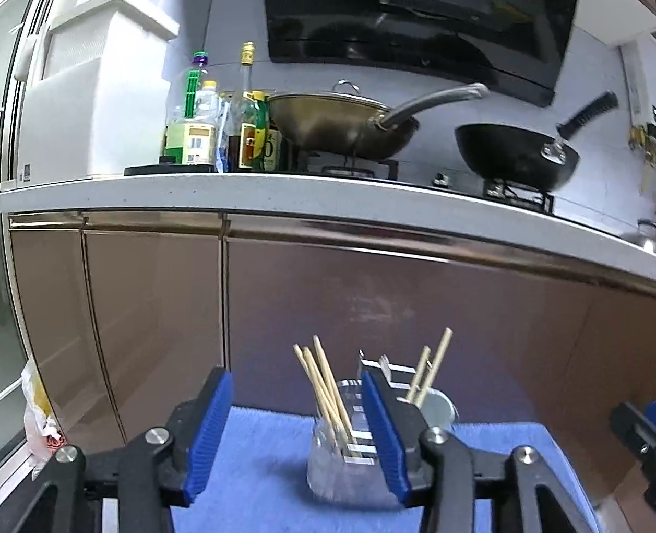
Input: Where along the depth axis is the spot at pixel <30, 378>, counting from the camera? A rough figure will do. Write numbers in words.
Output: Fifty-one centimetres.
Input: quick check: the spot at pixel <89, 429> or the spot at pixel <521, 89> closer to cam?
Output: The spot at pixel <89, 429>.
Input: distance camera the spot at pixel <247, 224>
A rough figure will do. Write numbers in words.
Output: Thirty-eight centimetres.
Input: What is the depth separation between the spot at pixel <435, 445> and the spot at pixel <367, 455>, the farther of the two? A rough figure will do. Write numbers in words.
Output: Twenty centimetres.
Input: does the spot at pixel <355, 385> sit further than 17 centimetres away from the lens
True or false?
Output: True.
